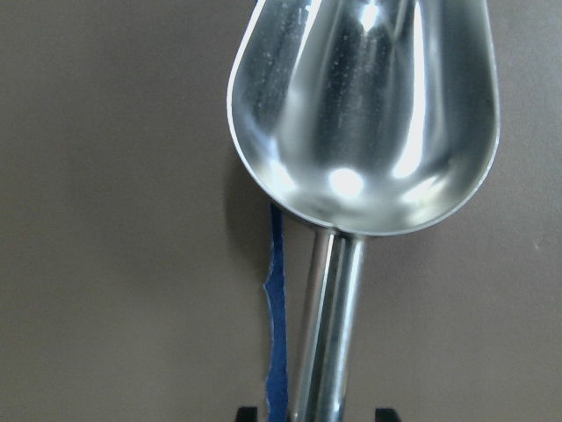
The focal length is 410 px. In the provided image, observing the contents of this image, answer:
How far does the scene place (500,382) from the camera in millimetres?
186

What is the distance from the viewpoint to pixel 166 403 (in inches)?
7.21

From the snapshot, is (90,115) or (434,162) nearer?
(434,162)

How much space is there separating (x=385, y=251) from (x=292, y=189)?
0.187ft

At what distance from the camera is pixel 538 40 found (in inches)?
7.49

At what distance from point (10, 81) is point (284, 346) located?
17.4 cm

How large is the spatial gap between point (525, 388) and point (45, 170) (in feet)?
0.793

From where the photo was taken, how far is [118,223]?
0.605ft

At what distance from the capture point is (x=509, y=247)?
18.8 centimetres

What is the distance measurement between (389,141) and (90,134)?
0.436 feet

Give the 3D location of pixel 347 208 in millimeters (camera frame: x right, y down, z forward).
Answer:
(26, 0, 159)

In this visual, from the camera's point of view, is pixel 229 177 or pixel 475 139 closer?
pixel 475 139

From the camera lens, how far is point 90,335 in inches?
7.21

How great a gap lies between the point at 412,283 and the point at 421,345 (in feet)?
0.093

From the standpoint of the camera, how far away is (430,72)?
173 millimetres

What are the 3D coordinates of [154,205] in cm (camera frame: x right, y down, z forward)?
(-5.8, -0.2, 18.5)

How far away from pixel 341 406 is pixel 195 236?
0.093m

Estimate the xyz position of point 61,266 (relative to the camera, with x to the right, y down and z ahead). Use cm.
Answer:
(-10.0, 2.6, 18.3)

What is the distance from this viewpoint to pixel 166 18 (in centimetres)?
18.7

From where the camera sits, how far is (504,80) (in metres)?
0.189
